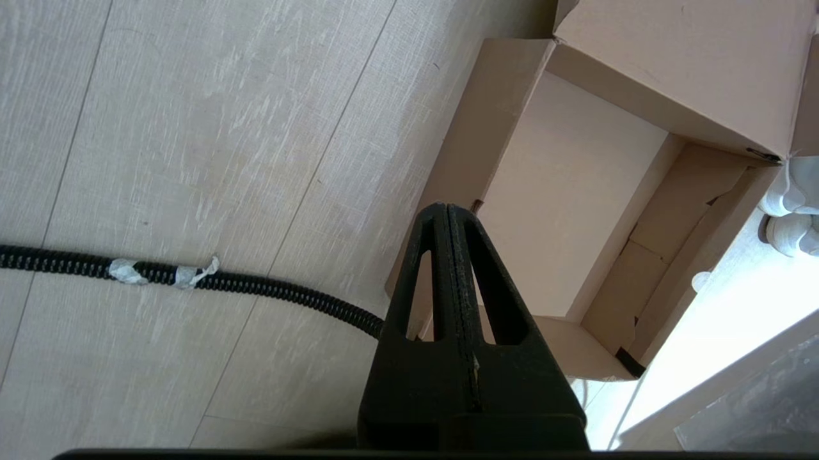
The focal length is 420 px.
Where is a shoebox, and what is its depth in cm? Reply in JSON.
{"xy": [615, 149], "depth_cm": 52.0}
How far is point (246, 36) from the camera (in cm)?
37.2
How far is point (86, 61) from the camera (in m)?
0.344
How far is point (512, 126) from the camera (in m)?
0.339
